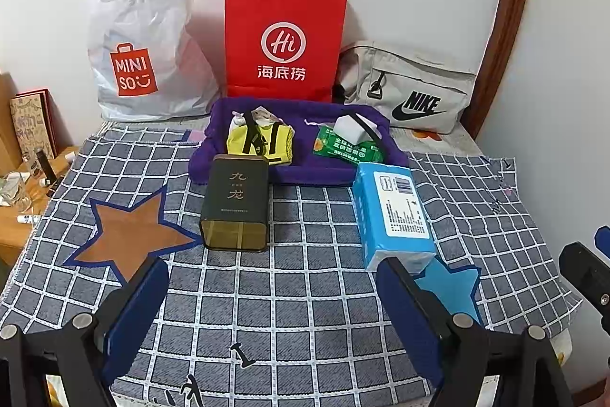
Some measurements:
Of the dark green box at (235, 206) and the white plastic shopping bag at (151, 70), the narrower object in reality is the dark green box.
The way the white plastic shopping bag at (151, 70) must go, vertically in the frame, to land at the purple towel at (309, 169) is down.
The side of the image the dark green box at (235, 206) must move toward to reach the green packet is the right.
The answer for where the dark green box at (235, 206) is vertically in the image relative to the white plastic shopping bag at (151, 70) is down.
Left/right direction to push the green packet to the white plastic shopping bag at (151, 70): left.
Along the image's vertical axis, the white plastic shopping bag at (151, 70) is displaced from the green packet in this direction: up.
If the robot picked up the purple towel at (309, 169), it would carry it to the white plastic shopping bag at (151, 70) by moving it to the left in the frame.
